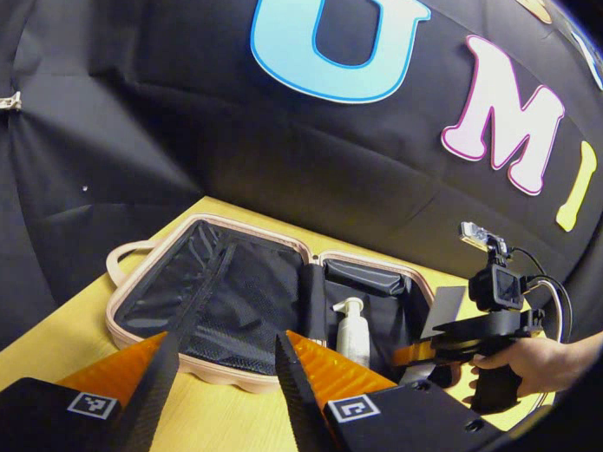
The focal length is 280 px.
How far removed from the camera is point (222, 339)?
0.279 meters

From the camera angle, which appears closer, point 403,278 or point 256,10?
point 256,10

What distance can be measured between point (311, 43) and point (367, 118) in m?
0.175

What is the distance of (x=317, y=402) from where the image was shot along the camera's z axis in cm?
8.1

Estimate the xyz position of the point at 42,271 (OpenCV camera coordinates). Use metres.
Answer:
(-0.560, 0.132, 0.417)

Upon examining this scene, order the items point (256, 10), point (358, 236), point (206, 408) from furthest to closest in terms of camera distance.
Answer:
1. point (358, 236)
2. point (256, 10)
3. point (206, 408)

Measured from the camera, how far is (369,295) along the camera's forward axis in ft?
1.660

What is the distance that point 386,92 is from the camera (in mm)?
421

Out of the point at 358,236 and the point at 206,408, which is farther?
the point at 358,236

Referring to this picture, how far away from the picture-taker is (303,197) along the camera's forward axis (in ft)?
1.996

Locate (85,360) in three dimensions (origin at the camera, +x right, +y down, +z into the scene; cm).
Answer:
(-22.3, 17.9, 20.7)

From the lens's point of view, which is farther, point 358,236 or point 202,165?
point 358,236

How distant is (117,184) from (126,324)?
446 millimetres

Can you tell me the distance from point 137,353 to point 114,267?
27.1cm

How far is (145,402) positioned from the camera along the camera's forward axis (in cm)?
6.7

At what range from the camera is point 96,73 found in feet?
1.215

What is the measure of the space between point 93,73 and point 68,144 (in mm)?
181

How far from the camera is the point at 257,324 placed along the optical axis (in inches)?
12.50

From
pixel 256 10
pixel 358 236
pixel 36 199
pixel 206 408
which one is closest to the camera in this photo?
pixel 206 408

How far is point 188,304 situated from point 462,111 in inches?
23.04

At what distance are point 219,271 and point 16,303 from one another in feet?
1.631

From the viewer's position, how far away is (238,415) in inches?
9.31

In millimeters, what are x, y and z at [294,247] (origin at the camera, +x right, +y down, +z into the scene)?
(-12, 44, 503)
